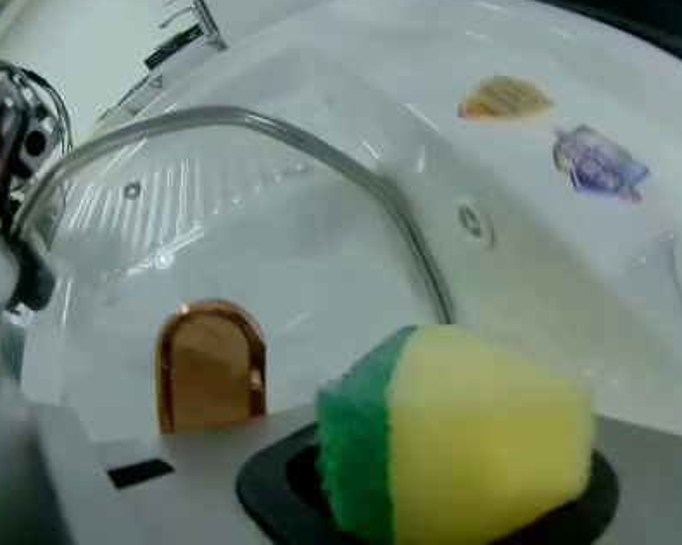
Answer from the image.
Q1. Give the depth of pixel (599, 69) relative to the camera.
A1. Roughly 6.1 cm.

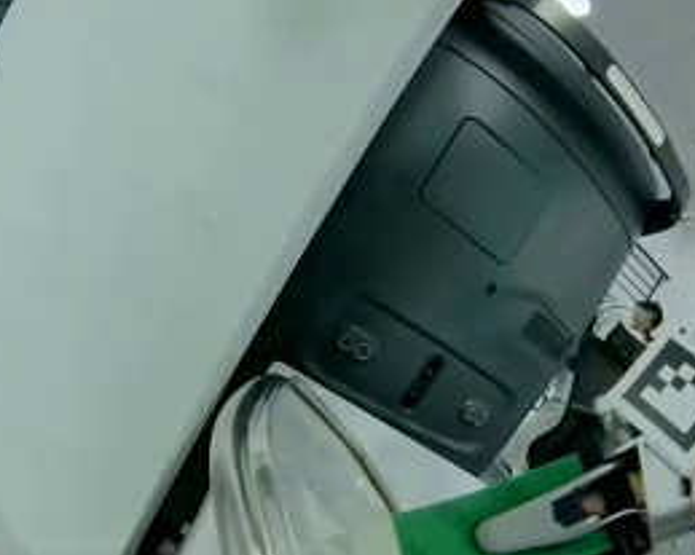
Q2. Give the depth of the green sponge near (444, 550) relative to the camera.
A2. Roughly 23.7 cm.

